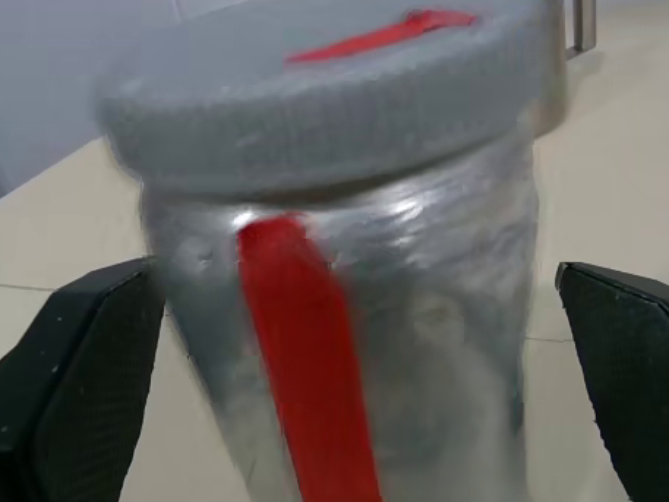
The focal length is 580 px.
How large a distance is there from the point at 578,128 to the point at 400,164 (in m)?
0.313

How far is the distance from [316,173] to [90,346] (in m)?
0.034

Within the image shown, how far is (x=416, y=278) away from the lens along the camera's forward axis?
0.231ft

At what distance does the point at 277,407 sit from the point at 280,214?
2.5 cm

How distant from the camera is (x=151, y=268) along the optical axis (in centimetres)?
8.6

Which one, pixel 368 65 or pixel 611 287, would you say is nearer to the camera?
pixel 368 65

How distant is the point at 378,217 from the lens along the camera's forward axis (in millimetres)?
65

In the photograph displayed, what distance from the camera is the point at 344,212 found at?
64 millimetres

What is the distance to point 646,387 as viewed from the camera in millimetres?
75

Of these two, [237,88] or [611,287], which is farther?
[611,287]

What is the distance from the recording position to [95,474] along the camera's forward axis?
0.068 metres

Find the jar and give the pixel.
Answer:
(346,372)

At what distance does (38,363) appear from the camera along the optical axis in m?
0.064

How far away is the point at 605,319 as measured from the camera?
0.085 metres

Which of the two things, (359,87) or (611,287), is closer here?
(359,87)

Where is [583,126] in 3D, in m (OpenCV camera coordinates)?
(0.147, -0.074, 0.340)

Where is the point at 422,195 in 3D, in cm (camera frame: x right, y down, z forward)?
(1.0, -0.7, 6.8)
